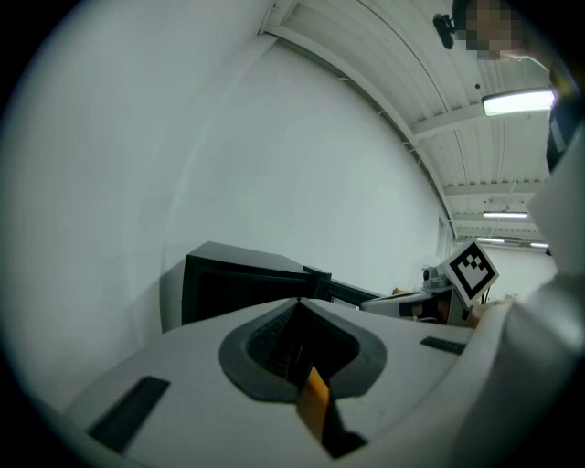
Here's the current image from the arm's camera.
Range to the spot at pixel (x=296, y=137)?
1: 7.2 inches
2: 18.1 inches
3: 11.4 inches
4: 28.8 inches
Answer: 4
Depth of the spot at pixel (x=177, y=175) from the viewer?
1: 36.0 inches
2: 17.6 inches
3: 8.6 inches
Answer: 2
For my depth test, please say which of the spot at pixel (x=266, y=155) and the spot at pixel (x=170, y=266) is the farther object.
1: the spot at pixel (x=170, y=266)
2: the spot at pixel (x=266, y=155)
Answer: 2
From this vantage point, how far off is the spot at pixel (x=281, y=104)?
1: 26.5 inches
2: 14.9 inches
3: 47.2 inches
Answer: 1
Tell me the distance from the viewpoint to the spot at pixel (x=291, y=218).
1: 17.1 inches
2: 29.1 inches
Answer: 2
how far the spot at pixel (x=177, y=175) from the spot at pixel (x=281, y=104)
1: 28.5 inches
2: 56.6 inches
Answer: 1
